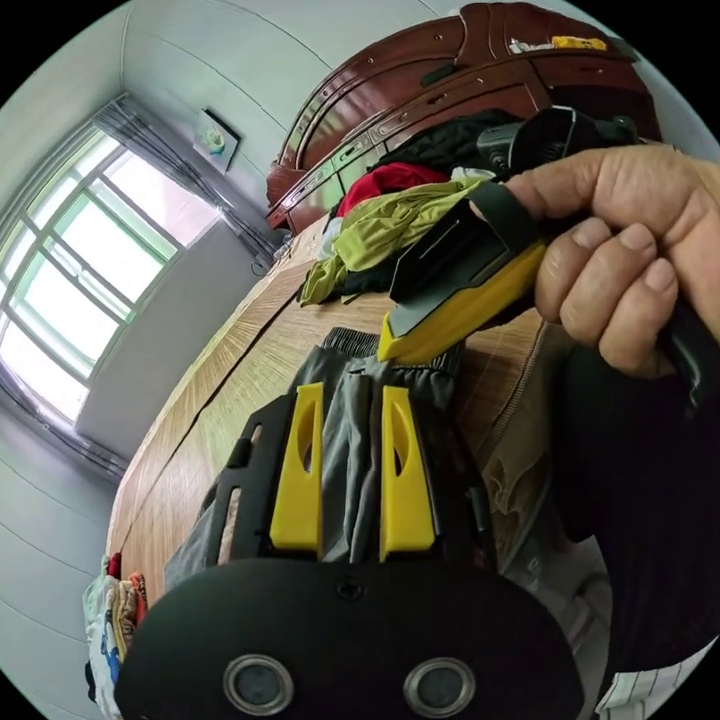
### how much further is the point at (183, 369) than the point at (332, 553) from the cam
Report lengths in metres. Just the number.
1.97

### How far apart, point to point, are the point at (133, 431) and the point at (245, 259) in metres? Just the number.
2.19

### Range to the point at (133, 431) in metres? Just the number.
1.90

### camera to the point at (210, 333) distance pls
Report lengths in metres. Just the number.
2.28

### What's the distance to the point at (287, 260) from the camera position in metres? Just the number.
1.67

